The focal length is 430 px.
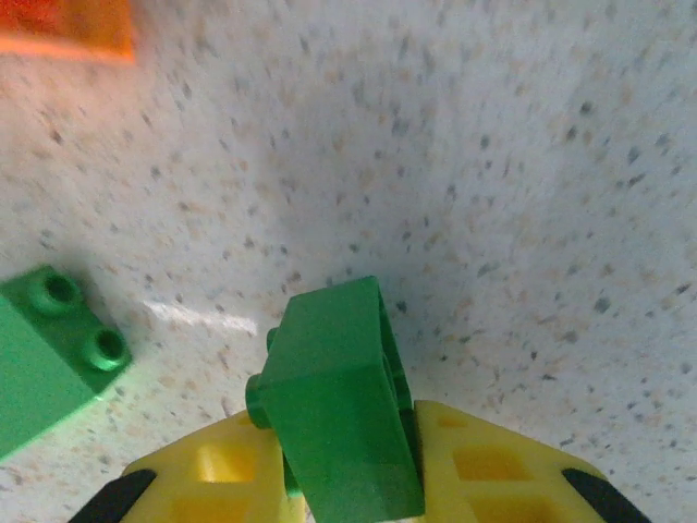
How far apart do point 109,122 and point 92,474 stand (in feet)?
0.31

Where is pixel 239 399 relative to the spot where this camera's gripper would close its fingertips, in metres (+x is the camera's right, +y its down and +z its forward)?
(-0.030, 0.000, 0.016)

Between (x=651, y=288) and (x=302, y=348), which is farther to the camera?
(x=651, y=288)

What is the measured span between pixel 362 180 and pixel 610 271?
0.06 metres

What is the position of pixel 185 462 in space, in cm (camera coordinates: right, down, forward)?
(-2.5, 3.0, 6.5)

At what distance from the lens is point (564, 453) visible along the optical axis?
2.66 inches

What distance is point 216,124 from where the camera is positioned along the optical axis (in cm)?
8.9

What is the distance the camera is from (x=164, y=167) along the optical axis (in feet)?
0.30

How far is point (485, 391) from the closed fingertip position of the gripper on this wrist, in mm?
35

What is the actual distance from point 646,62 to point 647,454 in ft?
0.31

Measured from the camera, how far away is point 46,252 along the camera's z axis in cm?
9.9

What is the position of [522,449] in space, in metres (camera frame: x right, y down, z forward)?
(0.028, 0.029, 0.068)

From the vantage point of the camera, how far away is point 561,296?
9.8 centimetres

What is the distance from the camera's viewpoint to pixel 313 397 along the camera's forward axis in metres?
0.07

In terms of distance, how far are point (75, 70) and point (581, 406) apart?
0.14 metres

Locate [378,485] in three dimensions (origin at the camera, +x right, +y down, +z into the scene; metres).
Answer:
(0.005, 0.037, 0.071)

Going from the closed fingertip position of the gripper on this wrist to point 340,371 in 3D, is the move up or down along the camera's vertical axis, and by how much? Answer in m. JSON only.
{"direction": "up", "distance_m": 0.019}

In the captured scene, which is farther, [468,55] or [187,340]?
[187,340]

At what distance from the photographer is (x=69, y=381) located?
91 millimetres

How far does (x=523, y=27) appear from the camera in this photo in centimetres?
8.2

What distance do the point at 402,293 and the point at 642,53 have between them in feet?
0.22

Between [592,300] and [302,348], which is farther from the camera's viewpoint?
[592,300]

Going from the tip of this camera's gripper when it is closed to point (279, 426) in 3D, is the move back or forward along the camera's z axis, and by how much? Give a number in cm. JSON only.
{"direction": "back", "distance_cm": 2.6}

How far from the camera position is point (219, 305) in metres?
0.10
